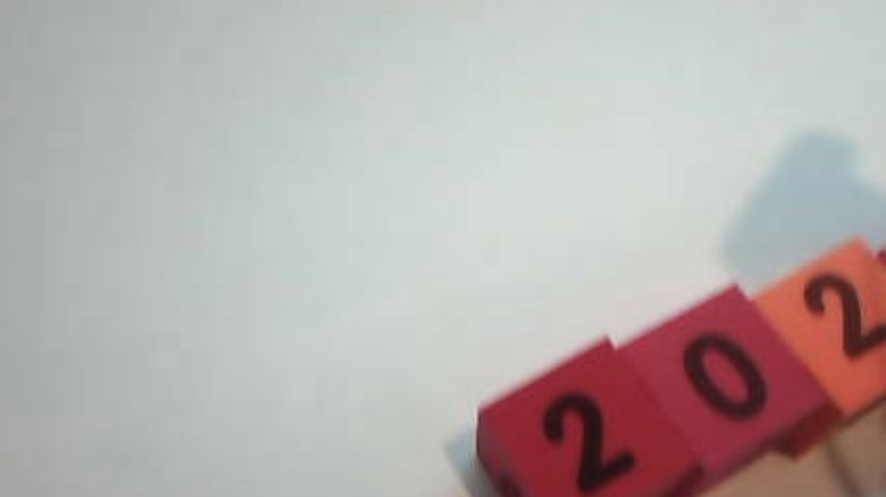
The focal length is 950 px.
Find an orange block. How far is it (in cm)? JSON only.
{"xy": [845, 313], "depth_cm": 33.0}
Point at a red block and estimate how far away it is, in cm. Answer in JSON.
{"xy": [580, 449], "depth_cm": 29.6}
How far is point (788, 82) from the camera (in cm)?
45.0
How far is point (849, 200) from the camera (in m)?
0.416
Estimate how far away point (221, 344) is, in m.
0.359
